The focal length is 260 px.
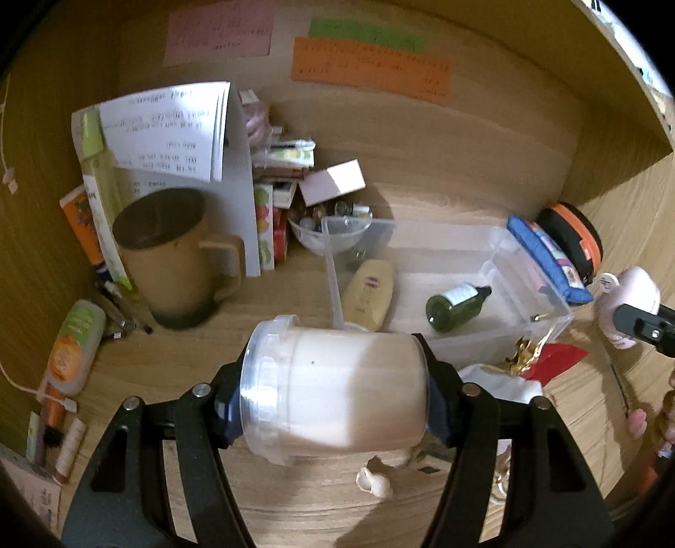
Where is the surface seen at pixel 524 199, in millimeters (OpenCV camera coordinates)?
(353, -138, 384)

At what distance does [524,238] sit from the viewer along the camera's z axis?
1.200 feet

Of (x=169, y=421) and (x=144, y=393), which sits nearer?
(x=169, y=421)

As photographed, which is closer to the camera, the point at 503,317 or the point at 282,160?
the point at 282,160

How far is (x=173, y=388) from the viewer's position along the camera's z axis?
180 mm

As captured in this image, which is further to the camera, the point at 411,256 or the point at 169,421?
the point at 411,256

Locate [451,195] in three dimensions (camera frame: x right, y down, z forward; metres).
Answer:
(0.185, -0.125, 0.380)

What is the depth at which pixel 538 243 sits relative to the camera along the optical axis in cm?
33.7

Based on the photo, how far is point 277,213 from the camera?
26.3 cm

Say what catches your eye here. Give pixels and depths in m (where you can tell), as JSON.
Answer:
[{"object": "dark green glass bottle", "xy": [452, 302]}, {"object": "wooden desk", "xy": [177, 363], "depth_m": 0.199}, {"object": "clear lid", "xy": [259, 390]}, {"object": "cream squeeze bottle", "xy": [371, 291], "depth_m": 0.259}, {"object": "clear rectangular plastic bin", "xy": [527, 274]}]

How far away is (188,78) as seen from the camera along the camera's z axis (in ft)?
0.730

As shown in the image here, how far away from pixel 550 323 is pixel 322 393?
23.8 centimetres

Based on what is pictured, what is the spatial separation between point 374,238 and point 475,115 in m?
0.249

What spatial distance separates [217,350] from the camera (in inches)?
8.62

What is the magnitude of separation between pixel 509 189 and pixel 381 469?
18.07 inches

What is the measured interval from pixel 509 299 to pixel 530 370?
0.442 ft

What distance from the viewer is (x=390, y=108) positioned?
28.8 centimetres

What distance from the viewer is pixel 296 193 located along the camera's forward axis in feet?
0.989
